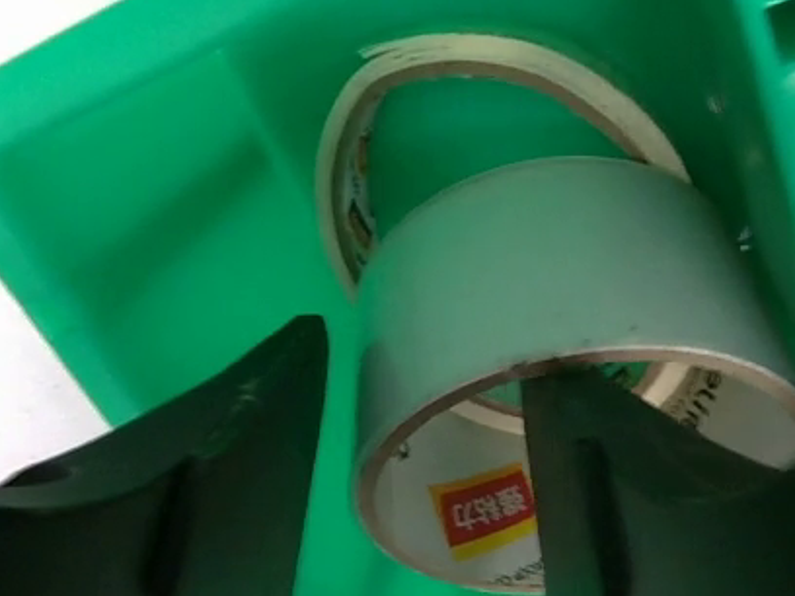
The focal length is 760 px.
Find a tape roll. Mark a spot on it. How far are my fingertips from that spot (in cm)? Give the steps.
Where the fingertips would meet: pixel (419, 332), depth ≈ 14.9 cm
Tape roll: pixel (542, 265), depth ≈ 12.4 cm
Ahead = object depth - fingertip depth = 12.4 - 14.9 = -2.5 cm
Right of the fingertips ≈ 2.1 cm
Down from the fingertips ≈ -1.3 cm
Distance = √(ahead² + right² + down²) = √((-2.5)² + 2.1² + (-1.3)²) = 3.5 cm
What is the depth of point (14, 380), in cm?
23.2
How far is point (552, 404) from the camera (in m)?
0.105
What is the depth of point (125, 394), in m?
0.115
